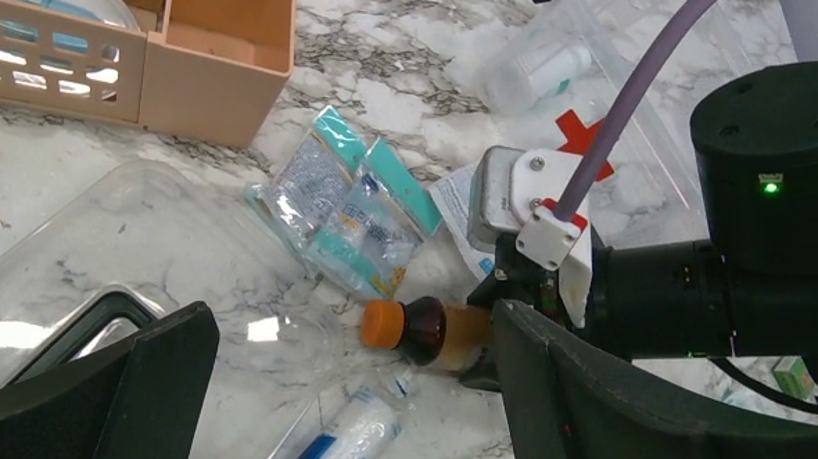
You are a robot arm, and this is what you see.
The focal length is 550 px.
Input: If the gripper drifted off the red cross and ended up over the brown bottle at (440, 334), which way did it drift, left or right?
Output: left
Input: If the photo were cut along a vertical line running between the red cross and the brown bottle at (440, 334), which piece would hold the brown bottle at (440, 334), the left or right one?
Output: left
